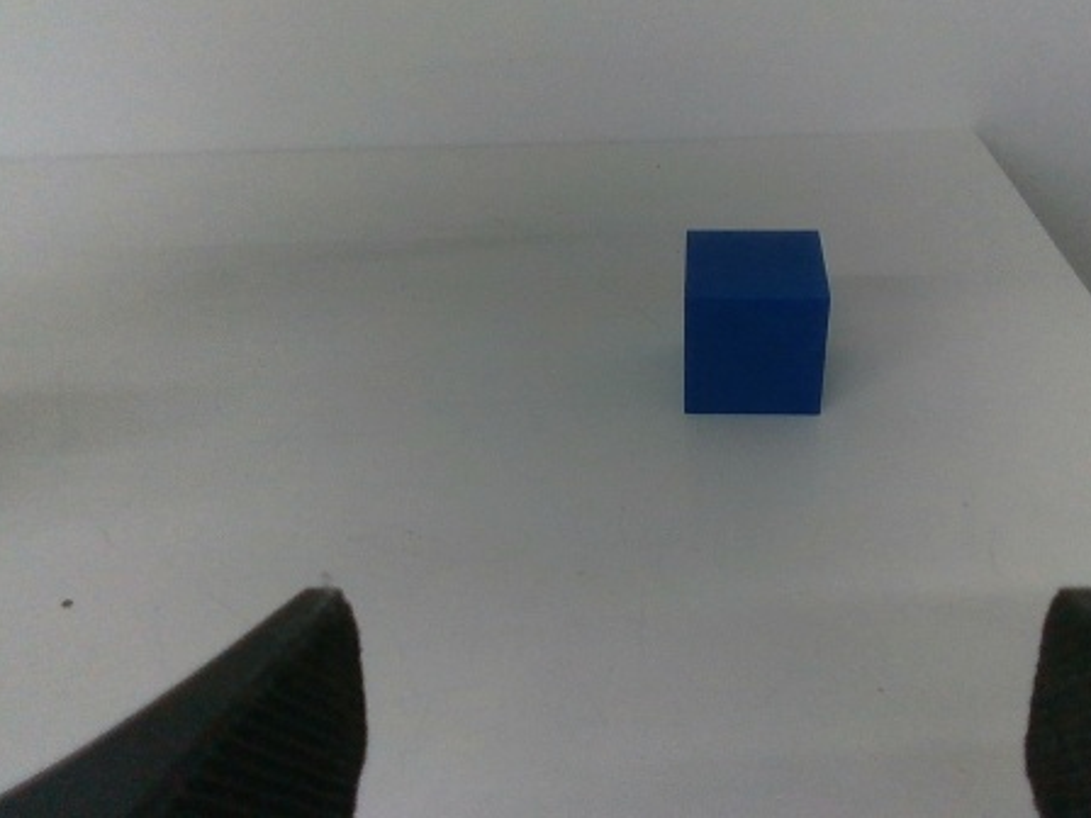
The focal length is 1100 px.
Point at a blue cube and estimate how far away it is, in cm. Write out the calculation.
Position in the image: (756, 283)
Opposite edges: (757, 232), (757, 412)
Size in the image = 412 - 232 = 180 px
Actual size ≈ 6.5 cm
Depth = focal length · actual size / size in the image = 1100 · 6.5 / 180 = 39.7 cm
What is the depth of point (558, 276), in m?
0.483
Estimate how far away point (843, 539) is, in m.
0.339
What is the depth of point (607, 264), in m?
0.491
